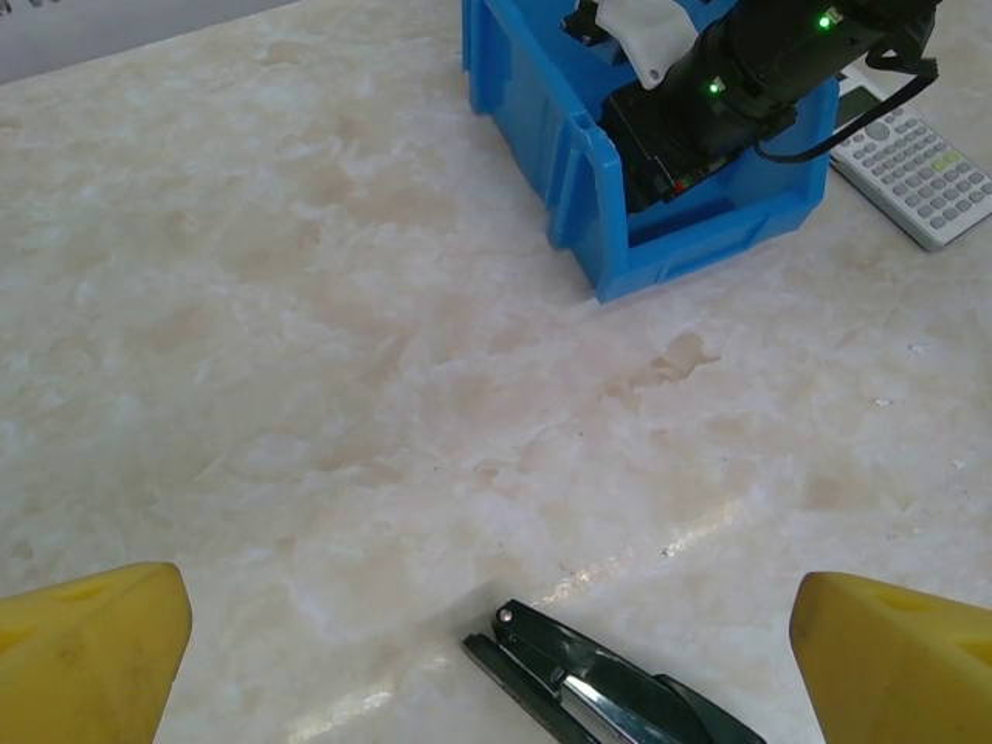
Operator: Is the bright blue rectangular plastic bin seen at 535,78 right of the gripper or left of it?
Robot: right
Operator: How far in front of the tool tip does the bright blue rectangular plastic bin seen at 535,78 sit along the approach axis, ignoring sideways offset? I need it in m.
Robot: 0.325 m
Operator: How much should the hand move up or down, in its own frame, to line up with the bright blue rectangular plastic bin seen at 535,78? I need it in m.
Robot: up 0.073 m
